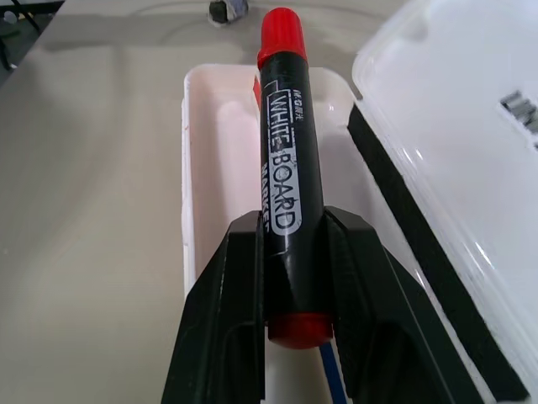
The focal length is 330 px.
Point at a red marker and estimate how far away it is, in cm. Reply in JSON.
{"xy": [284, 161], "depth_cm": 9.7}
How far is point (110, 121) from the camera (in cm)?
20.3
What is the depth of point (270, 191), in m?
0.093
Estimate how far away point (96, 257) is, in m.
0.144
